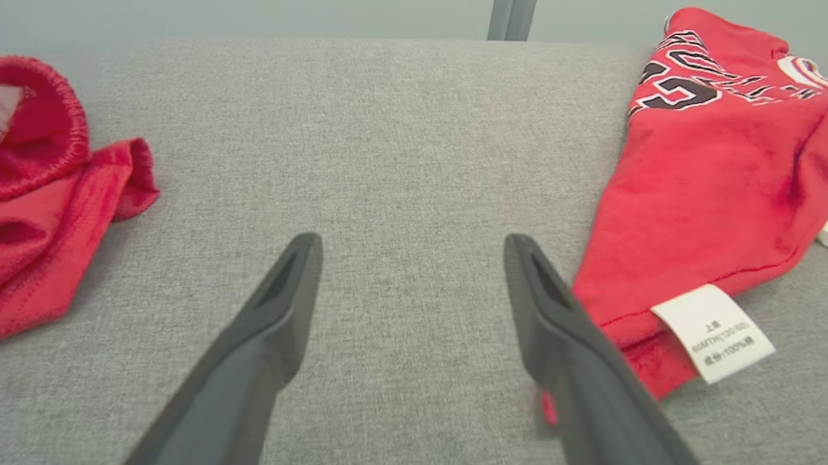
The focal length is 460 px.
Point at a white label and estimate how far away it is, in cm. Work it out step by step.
Location: (726, 344)
Endpoints: (686, 349), (741, 308)
Apparent size = sqrt((741 - 686)^2 + (349 - 308)^2) = 69 px
True size: about 2.4 cm
Depth = focal length * true size / apparent size = 460 * 2.4 / 69 = 16.0 cm
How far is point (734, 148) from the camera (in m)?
0.227
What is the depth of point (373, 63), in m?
0.343
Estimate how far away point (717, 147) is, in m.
0.229
